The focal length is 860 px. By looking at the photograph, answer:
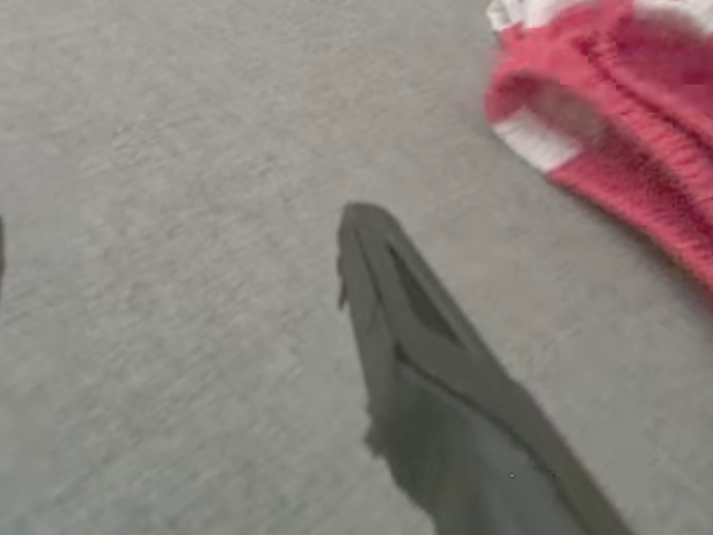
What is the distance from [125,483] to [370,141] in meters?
0.114

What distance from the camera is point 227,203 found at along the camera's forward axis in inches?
7.15

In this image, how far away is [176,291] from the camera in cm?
15.9

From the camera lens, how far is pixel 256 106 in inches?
8.28

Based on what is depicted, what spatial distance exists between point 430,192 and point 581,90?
0.150ft

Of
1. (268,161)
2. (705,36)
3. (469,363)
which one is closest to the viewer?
(469,363)

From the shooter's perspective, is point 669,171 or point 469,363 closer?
point 469,363

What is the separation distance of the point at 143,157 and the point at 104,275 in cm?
3.7

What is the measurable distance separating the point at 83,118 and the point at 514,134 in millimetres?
114

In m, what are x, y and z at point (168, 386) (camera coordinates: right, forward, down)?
(-0.031, 0.145, 0.020)

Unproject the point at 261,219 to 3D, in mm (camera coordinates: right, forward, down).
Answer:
(-20, 181, -10)

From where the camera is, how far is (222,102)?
20.7 centimetres

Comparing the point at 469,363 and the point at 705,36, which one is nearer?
the point at 469,363

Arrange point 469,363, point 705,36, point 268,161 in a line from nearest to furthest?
point 469,363
point 268,161
point 705,36

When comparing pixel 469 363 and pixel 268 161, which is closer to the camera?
pixel 469 363

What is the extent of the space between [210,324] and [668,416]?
0.095 meters

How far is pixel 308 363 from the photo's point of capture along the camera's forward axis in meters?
0.161

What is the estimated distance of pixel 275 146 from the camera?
20.1 cm

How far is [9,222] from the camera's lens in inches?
6.06

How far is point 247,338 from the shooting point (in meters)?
0.158

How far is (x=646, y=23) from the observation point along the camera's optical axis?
0.727 feet

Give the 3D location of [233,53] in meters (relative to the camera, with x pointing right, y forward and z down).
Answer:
(-0.032, 0.225, -0.057)
